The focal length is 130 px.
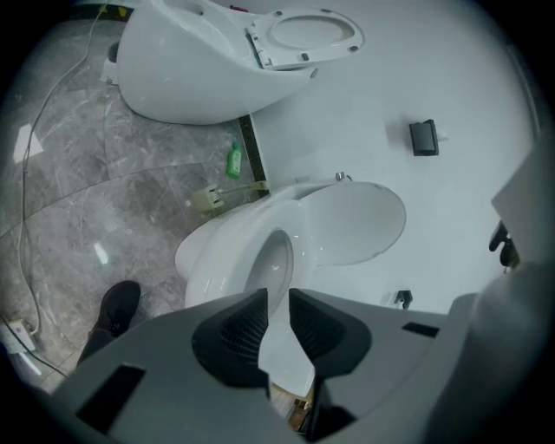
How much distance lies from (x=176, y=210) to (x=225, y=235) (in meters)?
0.394

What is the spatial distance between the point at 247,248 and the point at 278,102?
3.000 ft

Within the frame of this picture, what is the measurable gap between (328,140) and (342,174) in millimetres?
341

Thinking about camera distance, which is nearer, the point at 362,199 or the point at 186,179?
the point at 362,199

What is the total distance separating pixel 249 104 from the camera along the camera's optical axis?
453 millimetres

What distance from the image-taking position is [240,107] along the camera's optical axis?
46.3cm

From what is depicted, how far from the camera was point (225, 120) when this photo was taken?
0.549m

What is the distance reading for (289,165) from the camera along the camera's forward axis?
2.599ft

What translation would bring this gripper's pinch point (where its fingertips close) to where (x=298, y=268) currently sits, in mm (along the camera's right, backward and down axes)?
(83, -393, 131)

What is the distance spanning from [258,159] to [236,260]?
0.824m

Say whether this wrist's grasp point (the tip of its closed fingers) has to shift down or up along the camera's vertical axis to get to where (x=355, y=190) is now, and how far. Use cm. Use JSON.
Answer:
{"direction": "up", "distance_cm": 17.1}

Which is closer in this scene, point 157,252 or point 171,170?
point 157,252

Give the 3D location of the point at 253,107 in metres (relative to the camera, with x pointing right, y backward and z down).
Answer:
(-0.104, -0.489, -0.537)

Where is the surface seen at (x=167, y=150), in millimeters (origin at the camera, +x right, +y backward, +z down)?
(-450, -412, -299)

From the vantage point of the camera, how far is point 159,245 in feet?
1.275

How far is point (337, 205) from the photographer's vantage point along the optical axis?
18.41 inches

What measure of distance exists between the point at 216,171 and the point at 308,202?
1.663 feet

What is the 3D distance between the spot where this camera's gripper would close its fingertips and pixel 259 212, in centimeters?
20.1

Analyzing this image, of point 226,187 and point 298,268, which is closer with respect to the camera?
point 298,268

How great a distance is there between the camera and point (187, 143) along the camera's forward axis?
19.30 inches

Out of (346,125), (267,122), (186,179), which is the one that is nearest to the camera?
(186,179)

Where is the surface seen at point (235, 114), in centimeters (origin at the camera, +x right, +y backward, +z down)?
(-19.9, -52.0, -52.7)

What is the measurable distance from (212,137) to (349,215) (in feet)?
2.603

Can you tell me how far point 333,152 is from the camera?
657 mm

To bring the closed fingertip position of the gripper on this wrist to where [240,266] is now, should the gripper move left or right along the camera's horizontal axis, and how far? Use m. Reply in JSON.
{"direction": "left", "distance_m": 0.066}

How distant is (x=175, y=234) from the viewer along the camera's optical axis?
44.6 cm

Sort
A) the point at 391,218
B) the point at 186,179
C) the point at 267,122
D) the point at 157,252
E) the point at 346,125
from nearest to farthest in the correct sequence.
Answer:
the point at 157,252 → the point at 391,218 → the point at 186,179 → the point at 346,125 → the point at 267,122
